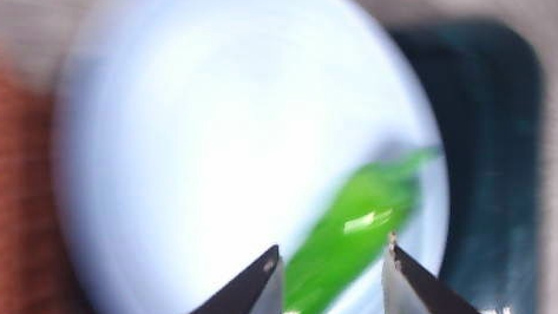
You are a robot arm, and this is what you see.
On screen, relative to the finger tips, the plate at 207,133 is higher.
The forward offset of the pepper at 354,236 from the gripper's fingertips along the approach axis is 2.9 in.
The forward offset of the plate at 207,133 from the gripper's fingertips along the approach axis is 6.0 in.
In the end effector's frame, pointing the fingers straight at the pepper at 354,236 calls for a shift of 0.3 in to the right and 1.2 in down.
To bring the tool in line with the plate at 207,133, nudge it left.
